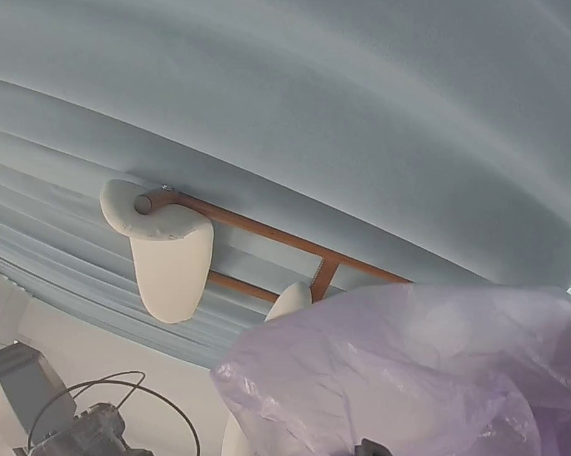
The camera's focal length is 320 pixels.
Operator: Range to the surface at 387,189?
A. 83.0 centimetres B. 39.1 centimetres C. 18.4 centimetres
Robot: B
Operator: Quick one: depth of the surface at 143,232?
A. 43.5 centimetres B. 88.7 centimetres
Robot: A
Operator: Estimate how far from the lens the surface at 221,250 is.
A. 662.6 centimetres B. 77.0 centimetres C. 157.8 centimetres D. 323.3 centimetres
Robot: B
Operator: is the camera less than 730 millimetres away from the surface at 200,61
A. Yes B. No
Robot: A
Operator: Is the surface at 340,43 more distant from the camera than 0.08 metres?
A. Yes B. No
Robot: A
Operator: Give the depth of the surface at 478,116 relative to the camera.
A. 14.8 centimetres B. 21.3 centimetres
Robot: B
